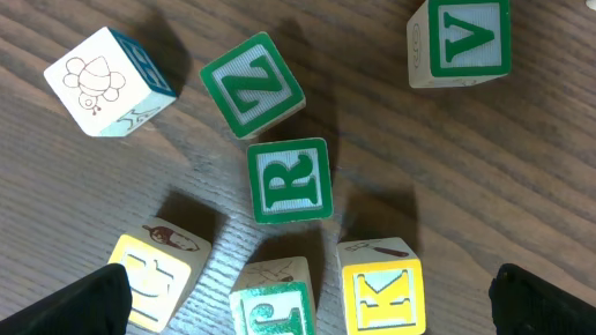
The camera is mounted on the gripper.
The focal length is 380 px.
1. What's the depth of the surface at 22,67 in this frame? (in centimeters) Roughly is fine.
17 cm from the camera.
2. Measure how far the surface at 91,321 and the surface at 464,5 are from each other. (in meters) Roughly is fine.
Roughly 0.15 m in a straight line.
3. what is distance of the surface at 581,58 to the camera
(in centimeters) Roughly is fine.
About 16 cm from the camera.
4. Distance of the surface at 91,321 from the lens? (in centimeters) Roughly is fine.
That's 8 cm.
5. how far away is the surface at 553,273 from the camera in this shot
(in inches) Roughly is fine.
The camera is 7 in from the surface at 553,273.
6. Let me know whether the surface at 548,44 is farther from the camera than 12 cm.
yep
